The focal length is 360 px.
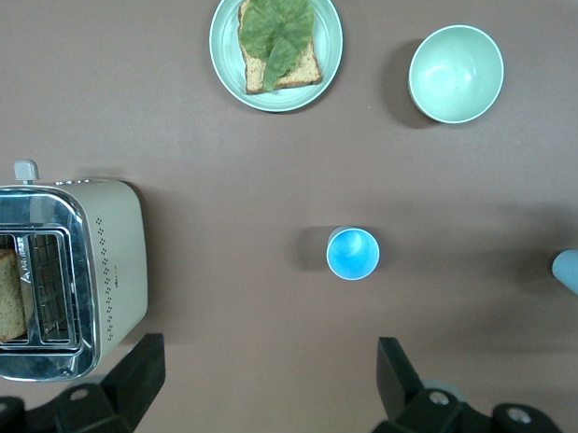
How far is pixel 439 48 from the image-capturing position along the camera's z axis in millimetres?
534

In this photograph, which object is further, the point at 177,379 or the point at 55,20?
the point at 177,379

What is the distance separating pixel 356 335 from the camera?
2.080 ft

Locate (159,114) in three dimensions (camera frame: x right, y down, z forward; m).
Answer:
(-0.209, -0.164, 0.585)

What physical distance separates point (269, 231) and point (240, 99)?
0.710 feet

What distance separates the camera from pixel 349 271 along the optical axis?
0.556 m

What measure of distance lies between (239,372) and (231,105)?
0.464m

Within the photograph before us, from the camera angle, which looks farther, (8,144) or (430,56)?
(8,144)

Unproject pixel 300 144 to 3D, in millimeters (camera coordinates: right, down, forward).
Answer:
(18, -117, 587)

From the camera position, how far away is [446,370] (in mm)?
640

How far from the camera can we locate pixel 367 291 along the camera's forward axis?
62.2cm

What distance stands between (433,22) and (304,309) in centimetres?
50.7

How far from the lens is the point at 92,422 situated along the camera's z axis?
9.5 cm

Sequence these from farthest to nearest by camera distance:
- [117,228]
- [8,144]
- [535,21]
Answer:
1. [8,144]
2. [535,21]
3. [117,228]

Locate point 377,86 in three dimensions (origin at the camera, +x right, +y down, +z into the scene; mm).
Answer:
(140, -206, 570)

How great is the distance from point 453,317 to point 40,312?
0.631 meters

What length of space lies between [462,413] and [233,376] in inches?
24.28

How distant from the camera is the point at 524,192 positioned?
1.933 feet

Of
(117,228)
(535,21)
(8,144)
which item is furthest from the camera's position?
(8,144)

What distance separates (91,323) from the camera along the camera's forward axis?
0.455 m

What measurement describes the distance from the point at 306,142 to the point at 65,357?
45.4cm

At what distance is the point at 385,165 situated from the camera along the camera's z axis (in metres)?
0.589

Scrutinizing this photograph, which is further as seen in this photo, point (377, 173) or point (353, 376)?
point (353, 376)
